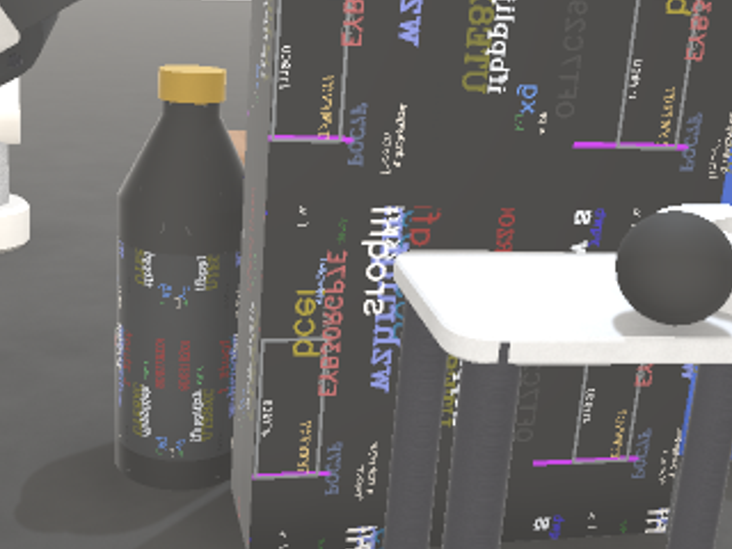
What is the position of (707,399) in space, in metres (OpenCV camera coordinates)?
(0.121, 0.044, 0.368)

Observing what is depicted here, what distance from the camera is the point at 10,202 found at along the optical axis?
78.9 centimetres

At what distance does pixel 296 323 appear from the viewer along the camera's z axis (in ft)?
1.274

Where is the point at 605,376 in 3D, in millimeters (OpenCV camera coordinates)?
(100, 42, 432)

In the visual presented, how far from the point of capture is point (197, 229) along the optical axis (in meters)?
0.426

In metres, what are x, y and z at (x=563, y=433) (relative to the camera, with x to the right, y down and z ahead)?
(0.083, 0.067, 0.436)

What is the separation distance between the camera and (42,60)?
1998 mm

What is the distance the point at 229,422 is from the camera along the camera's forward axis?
466 millimetres

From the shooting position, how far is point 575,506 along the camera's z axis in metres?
0.449

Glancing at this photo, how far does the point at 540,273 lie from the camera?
326mm

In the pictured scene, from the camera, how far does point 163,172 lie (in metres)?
0.426

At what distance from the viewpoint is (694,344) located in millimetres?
279
